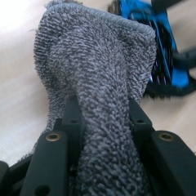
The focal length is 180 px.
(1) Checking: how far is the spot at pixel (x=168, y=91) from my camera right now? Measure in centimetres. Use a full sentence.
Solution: In camera coordinates, the spot at pixel (x=168, y=91) has a depth of 15.7cm.
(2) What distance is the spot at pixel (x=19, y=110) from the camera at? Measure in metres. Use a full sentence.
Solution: The spot at pixel (x=19, y=110) lies at roughly 0.144m from the camera.
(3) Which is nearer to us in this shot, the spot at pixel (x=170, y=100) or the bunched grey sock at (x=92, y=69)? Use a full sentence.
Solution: The spot at pixel (x=170, y=100) and the bunched grey sock at (x=92, y=69) differ in depth, and the closer of them is the bunched grey sock at (x=92, y=69).
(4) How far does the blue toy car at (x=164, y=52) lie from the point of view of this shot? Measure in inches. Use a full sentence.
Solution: In this image, the depth of the blue toy car at (x=164, y=52) is roughly 7.0in.
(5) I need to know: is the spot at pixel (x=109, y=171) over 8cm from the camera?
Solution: No
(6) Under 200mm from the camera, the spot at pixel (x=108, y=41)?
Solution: Yes
